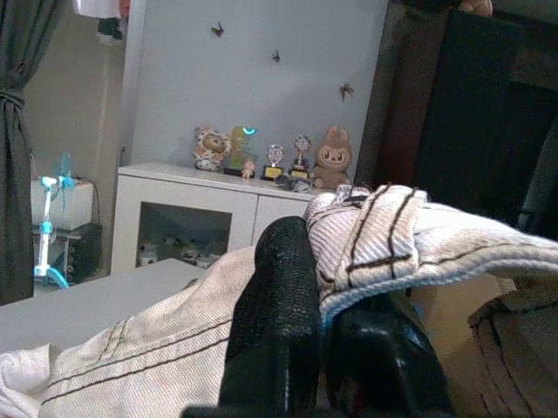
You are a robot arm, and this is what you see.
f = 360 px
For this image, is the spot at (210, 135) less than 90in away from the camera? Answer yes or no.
Yes.
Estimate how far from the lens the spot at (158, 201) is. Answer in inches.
36.7in.
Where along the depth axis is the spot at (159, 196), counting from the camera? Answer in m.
0.930m.
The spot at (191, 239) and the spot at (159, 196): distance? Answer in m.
0.149m.
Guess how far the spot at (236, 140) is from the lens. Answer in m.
1.210m.
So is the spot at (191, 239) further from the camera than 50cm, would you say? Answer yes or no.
Yes.
